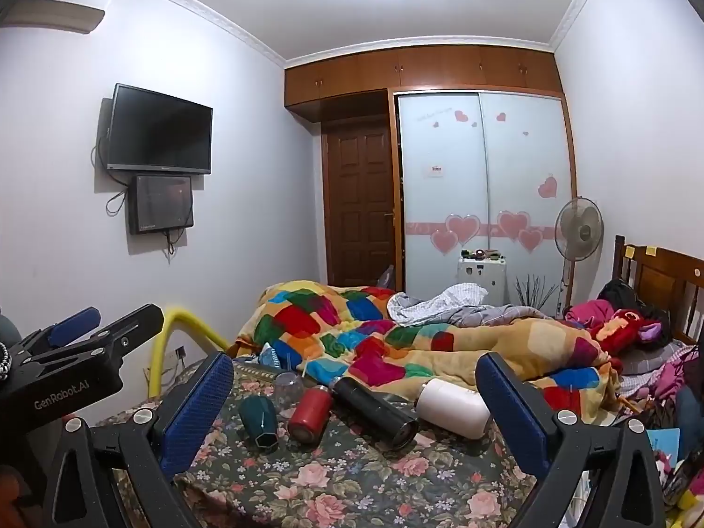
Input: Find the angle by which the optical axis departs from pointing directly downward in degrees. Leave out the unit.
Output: 78
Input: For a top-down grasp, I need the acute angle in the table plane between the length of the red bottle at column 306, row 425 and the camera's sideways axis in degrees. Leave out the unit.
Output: 76
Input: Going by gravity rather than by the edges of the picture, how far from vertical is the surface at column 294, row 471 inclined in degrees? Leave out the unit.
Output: 90
